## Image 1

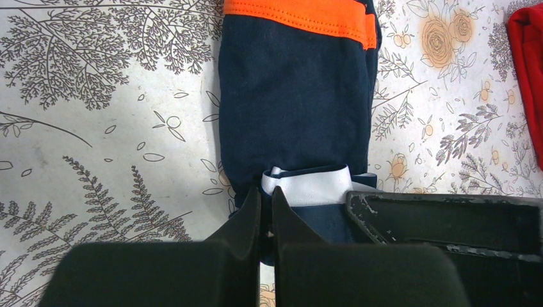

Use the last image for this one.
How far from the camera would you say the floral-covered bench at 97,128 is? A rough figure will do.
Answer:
13 centimetres
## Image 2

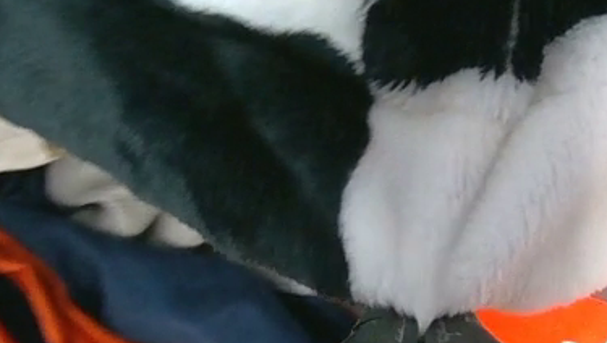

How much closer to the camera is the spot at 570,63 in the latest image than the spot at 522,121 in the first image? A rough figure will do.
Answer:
17 centimetres
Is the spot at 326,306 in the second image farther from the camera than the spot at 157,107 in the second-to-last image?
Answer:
yes
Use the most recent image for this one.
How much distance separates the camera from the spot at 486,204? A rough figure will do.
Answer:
12 centimetres
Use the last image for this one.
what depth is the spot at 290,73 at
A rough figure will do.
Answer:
14 centimetres
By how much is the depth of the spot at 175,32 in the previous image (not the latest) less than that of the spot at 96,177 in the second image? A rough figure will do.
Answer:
11 centimetres
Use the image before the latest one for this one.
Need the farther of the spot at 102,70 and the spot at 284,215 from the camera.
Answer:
the spot at 102,70
